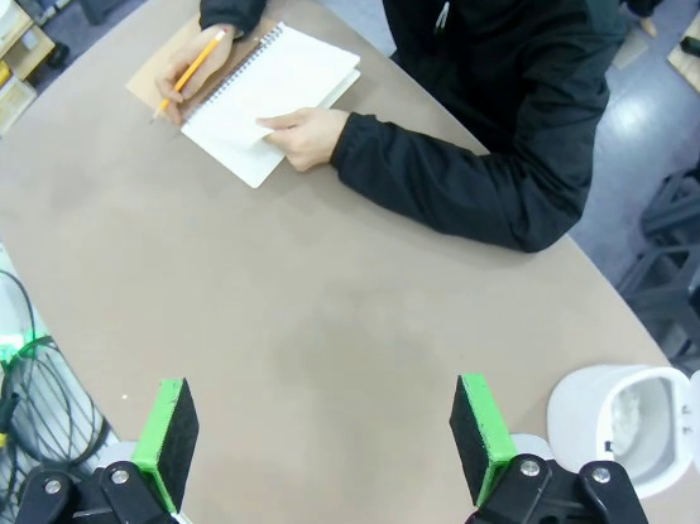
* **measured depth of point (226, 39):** 54.5 cm
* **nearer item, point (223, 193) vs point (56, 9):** point (223, 193)
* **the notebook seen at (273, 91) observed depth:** 58.0 cm
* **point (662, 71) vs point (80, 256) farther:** point (662, 71)
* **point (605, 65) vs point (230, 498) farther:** point (230, 498)
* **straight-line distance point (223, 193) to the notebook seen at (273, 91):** 15.4 cm
